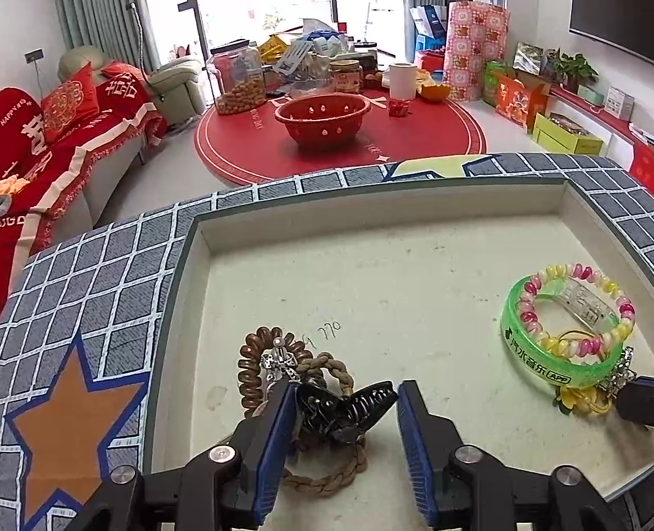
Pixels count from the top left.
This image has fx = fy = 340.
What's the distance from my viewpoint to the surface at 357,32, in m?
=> 3.730 meters
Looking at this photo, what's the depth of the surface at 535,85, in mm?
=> 1588 millimeters
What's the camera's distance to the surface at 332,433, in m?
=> 0.121 meters
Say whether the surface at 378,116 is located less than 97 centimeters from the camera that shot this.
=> Yep
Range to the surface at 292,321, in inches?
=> 7.4 inches
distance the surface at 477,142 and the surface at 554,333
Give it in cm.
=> 56.8 centimeters
